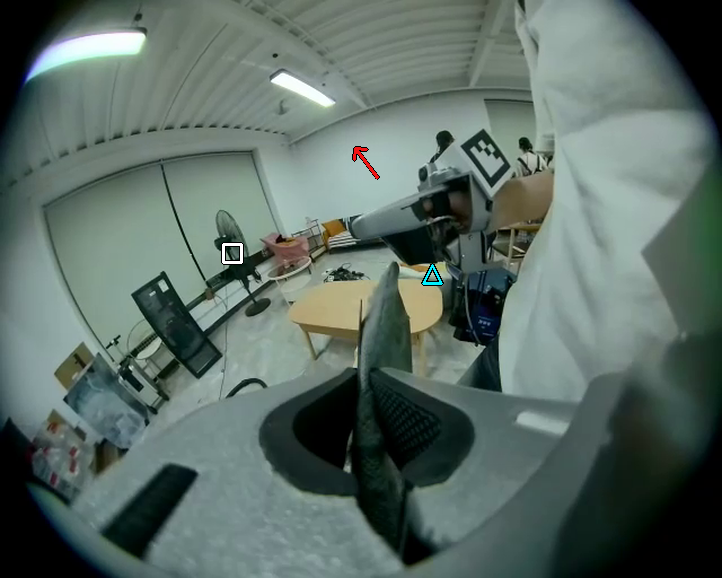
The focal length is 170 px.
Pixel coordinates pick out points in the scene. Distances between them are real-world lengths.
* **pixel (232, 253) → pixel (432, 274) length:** 2.43 m
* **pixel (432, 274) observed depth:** 1.26 m
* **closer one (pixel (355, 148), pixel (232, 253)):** pixel (232, 253)
